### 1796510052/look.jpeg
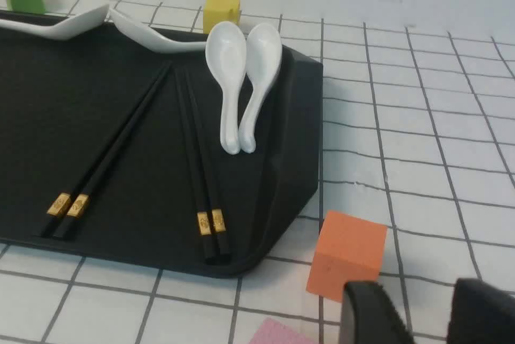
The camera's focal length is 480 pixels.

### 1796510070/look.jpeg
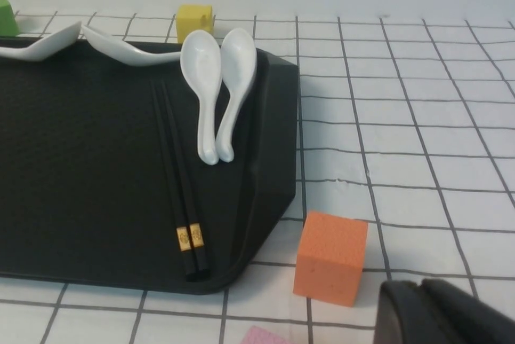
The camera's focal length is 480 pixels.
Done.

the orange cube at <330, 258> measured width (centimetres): 3.5
